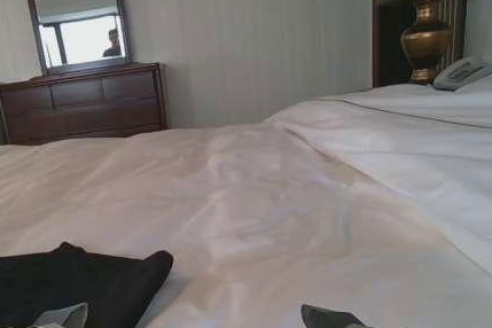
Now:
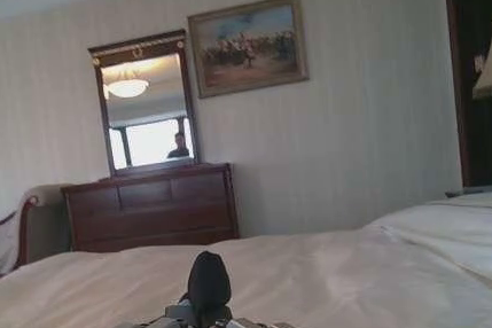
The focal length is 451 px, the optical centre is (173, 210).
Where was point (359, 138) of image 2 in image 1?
[284, 40]
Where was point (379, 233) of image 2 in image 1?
[268, 124]
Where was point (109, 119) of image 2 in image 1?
[38, 14]
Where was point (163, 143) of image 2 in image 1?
[98, 41]
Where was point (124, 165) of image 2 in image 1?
[58, 64]
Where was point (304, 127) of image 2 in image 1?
[233, 28]
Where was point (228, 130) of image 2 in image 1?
[160, 29]
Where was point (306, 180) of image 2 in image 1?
[234, 81]
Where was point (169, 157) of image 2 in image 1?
[103, 56]
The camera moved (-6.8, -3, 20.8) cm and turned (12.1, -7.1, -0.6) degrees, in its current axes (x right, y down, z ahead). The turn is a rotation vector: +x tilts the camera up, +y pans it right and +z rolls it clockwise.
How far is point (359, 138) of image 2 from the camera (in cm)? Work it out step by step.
Same point in image 1: (284, 40)
Lens distortion: small
Without the rotation = (284, 40) rotated by (-12.1, 7.1, 0.6) degrees = (339, 139)
Disparity in x = 339 − 359 = -20 px
Pixels from centre = 339 − 173 = 166 px
Depth = (focal length × move right − pixels from centre × move ahead) / disparity = (451 × (-6.8) − 166 × 20.8) / (-20) = (-3066.8 − 3452.8) / (-20) = -6519.6 / (-20) = 326.0 cm
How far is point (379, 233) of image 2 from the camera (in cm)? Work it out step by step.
Same point in image 1: (268, 124)
Lens distortion: small
Without the rotation = (268, 124) rotated by (-12.1, 7.1, 0.6) degrees = (327, 220)
Disparity in x = 327 − 379 = -52 px
Pixels from centre = 327 − 173 = 154 px
Depth = (focal length × move right − pixels from centre × move ahead) / disparity = (451 × (-6.8) − 154 × 20.8) / (-52) = (-3066.8 − 3203.2) / (-52) = -6270 / (-52) = 120.6 cm
